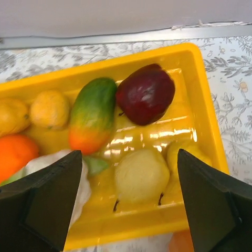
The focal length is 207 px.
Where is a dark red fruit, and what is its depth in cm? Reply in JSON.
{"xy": [146, 94], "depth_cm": 27.7}
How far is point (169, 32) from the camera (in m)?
0.366
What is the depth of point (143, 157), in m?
0.273
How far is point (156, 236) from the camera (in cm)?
32.9
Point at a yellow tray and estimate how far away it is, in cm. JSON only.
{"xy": [210, 121], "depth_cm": 27.7}
